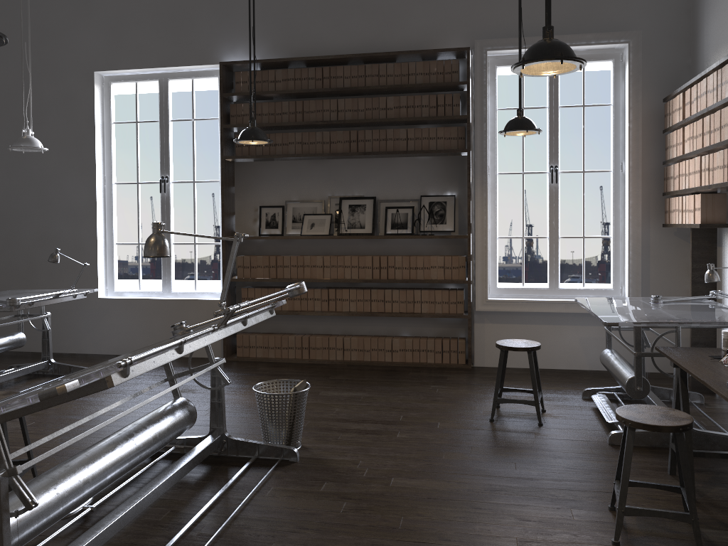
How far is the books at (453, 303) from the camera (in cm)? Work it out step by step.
Edges: (453, 288), (453, 313)
True size ≈ 24.0 cm
Size in pixels = 313 - 288 = 25 px
Focal length ≈ 630 px
Distance from the camera = focal length * true size / size in pixels = 630 * 24.0 / 25 = 604.8 cm
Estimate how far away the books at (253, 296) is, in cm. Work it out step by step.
Edges: (252, 287), (252, 302)
True size ≈ 16.3 cm
Size in pixels = 302 - 287 = 15 px
Distance from the camera = focal length * true size / size in pixels = 630 * 16.3 / 15 = 684.6 cm
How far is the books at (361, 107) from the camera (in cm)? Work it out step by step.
Edges: (361, 97), (361, 119)
True size ≈ 22.0 cm
Size in pixels = 119 - 97 = 22 px
Distance from the camera = focal length * true size / size in pixels = 630 * 22.0 / 22 = 630.0 cm
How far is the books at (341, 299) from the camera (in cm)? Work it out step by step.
Edges: (340, 288), (341, 311)
True size ≈ 23.3 cm
Size in pixels = sqrt((341 - 340)^2 + (311 - 288)^2) = 23 px
Distance from the camera = focal length * true size / size in pixels = 630 * 23.3 / 23 = 638.2 cm
